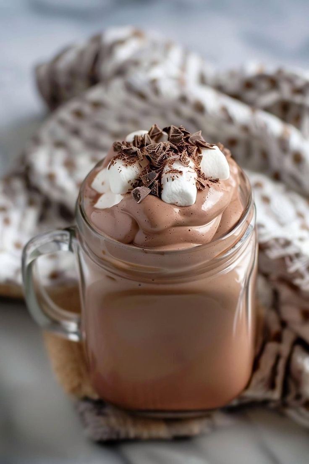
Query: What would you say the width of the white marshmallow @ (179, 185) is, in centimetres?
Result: Just about 1.6 centimetres.
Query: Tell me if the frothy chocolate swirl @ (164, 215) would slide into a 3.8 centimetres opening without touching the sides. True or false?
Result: False
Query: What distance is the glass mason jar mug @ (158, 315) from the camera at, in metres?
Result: The glass mason jar mug @ (158, 315) sits about 0.427 metres away.
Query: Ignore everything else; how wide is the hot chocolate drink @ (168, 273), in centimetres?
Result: 8.1 centimetres wide.
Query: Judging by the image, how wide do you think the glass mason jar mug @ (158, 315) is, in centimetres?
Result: 11.5 centimetres, roughly.
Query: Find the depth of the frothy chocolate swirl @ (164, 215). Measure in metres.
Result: 0.405 metres or so.
